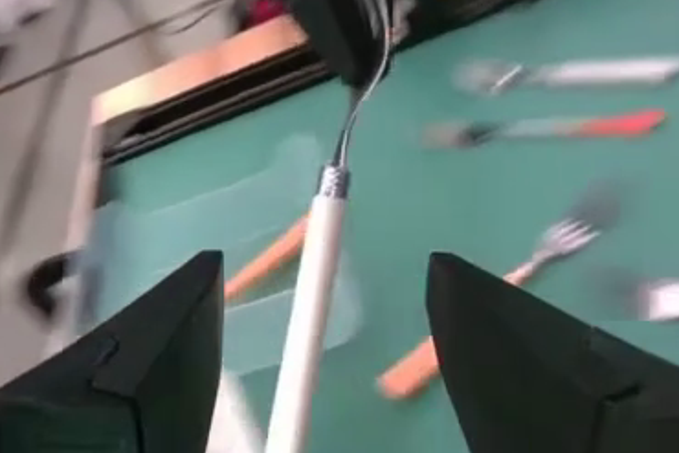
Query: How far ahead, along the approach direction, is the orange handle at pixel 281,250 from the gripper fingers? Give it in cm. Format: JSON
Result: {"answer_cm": 30.6}
